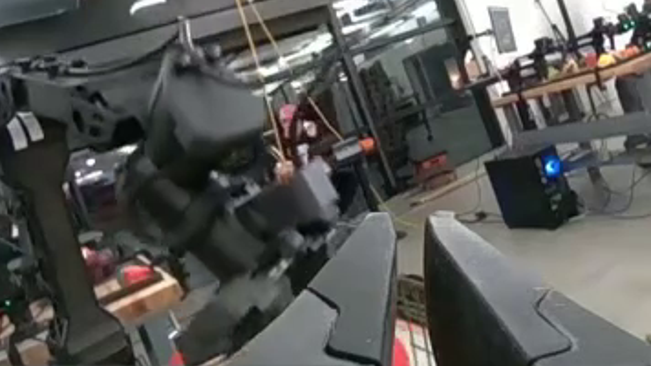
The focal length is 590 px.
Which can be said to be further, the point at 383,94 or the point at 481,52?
the point at 383,94

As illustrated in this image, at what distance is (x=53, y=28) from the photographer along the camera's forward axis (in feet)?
13.86

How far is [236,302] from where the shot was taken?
0.38 meters

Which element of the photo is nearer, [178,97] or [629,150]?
[178,97]

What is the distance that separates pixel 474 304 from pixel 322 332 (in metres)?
0.02

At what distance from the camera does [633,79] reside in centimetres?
304.5

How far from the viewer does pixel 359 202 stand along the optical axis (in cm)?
491.5

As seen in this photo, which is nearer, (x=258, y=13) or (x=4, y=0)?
(x=4, y=0)

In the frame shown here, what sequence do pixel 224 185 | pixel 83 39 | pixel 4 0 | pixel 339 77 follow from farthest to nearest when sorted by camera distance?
pixel 339 77 → pixel 83 39 → pixel 4 0 → pixel 224 185

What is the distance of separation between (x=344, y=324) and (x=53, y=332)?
73.2 cm

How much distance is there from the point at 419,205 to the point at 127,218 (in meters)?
4.67

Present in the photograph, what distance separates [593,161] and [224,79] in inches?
141.12

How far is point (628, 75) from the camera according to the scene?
3050 mm

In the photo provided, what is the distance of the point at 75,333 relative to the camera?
679 millimetres

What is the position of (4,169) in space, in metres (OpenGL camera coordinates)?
(-0.326, 0.015, -0.626)

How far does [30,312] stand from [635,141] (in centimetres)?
321.1

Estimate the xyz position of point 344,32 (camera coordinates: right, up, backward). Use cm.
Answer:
(16.9, 127.8, -497.1)

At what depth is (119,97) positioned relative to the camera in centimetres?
43.3

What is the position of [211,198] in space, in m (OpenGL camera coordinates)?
(-0.077, -0.010, -0.413)

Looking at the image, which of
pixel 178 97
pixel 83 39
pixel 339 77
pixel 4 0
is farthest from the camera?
pixel 339 77

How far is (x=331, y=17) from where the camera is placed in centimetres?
491.4

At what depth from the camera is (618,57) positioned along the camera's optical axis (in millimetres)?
3175

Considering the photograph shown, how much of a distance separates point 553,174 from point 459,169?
181.5 cm
